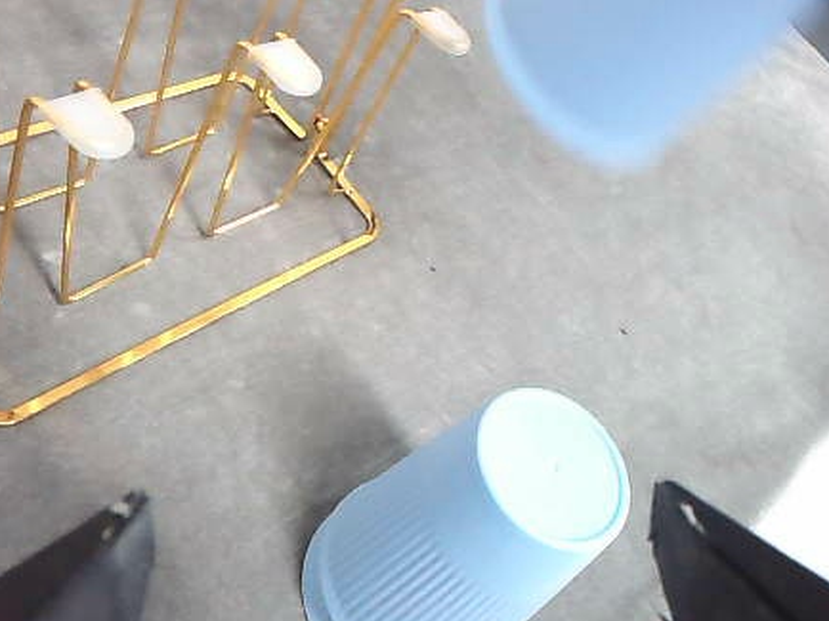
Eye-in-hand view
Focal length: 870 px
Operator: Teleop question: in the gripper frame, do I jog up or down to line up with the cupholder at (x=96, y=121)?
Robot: up
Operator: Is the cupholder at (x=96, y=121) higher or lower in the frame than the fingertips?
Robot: higher
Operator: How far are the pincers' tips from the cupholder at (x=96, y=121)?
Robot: 17.6 centimetres
